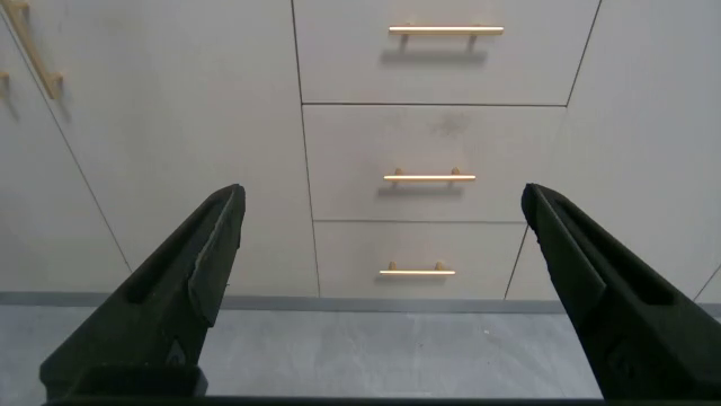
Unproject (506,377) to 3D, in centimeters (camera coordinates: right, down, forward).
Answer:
(30.2, 35.8, 75.0)

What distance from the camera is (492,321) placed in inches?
32.88

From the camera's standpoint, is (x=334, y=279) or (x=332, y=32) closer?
(x=332, y=32)

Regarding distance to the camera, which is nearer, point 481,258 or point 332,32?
point 332,32

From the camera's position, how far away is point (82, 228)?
74.0 cm

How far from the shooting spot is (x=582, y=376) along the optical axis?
756 mm

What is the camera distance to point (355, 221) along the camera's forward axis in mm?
728

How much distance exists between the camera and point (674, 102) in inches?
22.90

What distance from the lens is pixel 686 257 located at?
79.3 centimetres

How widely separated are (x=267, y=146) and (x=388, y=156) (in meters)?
0.207

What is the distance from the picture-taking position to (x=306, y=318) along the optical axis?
0.824m

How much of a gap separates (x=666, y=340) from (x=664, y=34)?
2.126 ft

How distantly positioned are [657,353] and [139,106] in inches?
26.88

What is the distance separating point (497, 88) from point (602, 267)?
1.779ft

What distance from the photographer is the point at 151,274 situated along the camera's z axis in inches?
3.25

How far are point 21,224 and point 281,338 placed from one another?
568 millimetres

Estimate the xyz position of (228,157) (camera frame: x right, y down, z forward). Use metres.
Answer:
(-0.227, -0.078, 0.641)

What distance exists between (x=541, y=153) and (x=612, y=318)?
62.4cm

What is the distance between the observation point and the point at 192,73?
1.817ft

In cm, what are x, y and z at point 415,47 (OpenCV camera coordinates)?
(8.1, -22.3, 53.2)

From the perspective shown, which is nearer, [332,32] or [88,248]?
[332,32]
